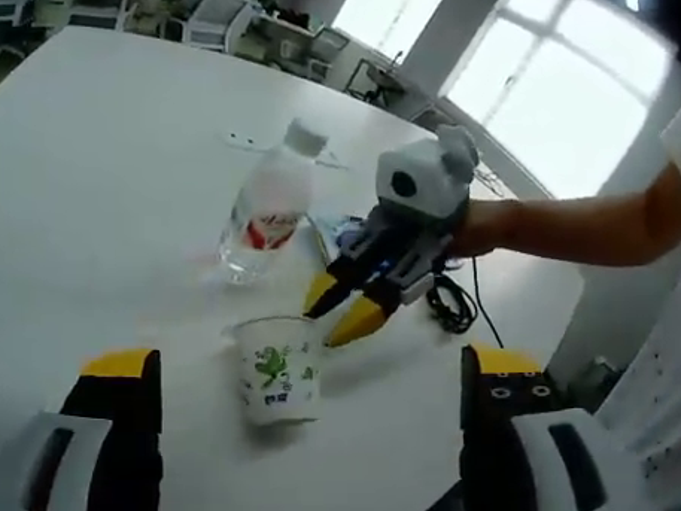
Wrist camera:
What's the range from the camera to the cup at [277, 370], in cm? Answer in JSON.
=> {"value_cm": 21.3}
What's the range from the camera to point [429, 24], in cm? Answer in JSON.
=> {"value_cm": 254.5}
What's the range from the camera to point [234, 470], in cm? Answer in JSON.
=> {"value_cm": 18.8}
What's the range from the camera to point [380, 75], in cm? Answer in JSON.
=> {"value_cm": 278.6}
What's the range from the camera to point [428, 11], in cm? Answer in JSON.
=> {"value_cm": 259.5}
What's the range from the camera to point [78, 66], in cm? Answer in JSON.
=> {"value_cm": 38.1}
